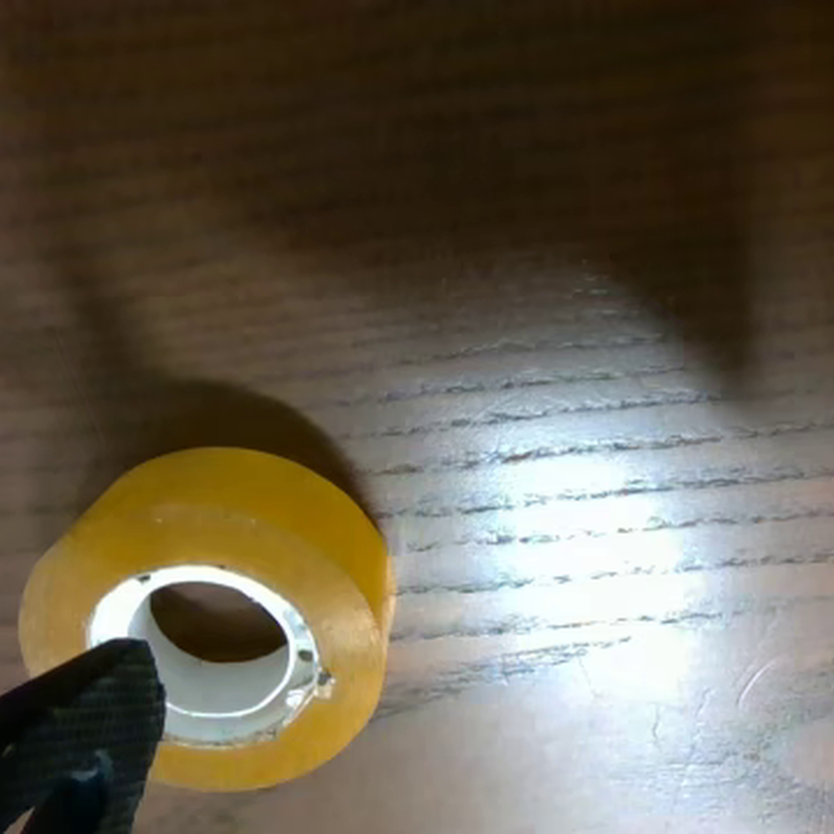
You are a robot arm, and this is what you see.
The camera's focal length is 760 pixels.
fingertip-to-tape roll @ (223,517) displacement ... 38 millimeters left, then 14 millimeters up, then 16 millimeters forward.
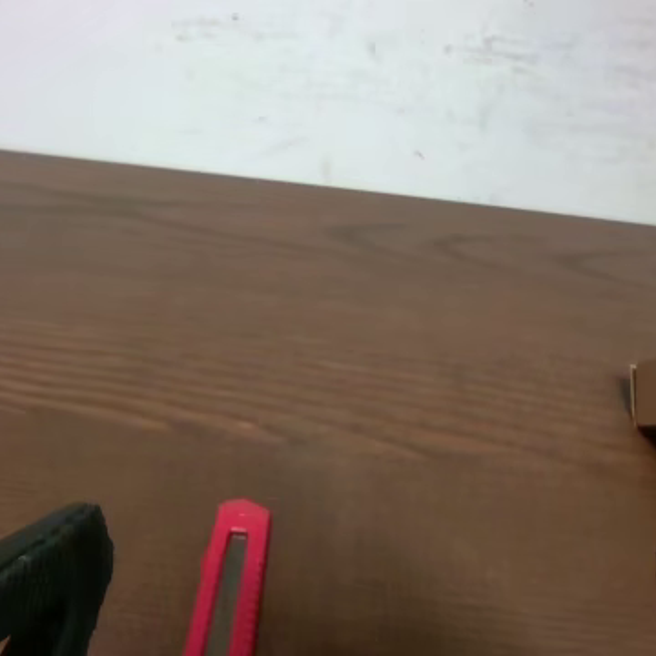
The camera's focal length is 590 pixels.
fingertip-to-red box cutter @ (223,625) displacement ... 60 millimeters left, then 131 millimeters down, then 83 millimeters forward.
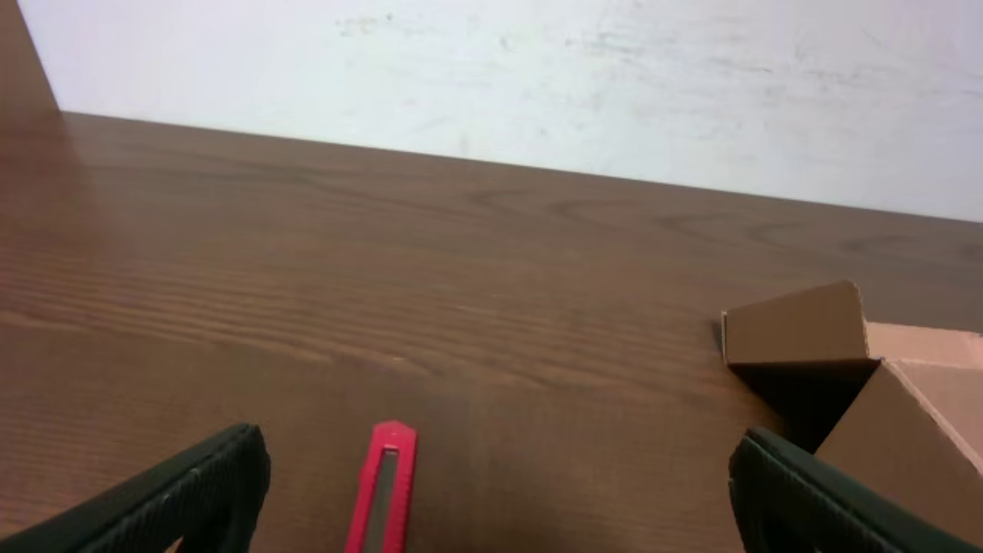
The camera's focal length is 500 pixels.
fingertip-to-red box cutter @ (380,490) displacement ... 56 millimeters left, then 129 millimeters down, then 102 millimeters forward.
